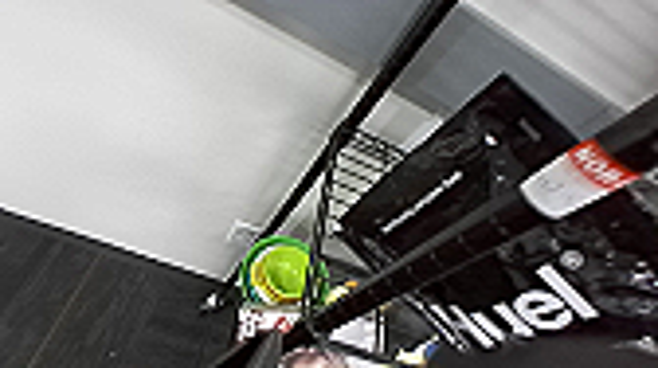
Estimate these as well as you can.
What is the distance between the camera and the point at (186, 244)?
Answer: 104.3cm
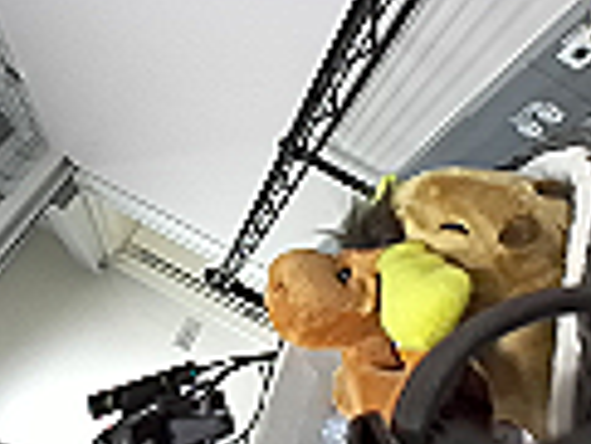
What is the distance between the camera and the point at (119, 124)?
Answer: 105.7cm
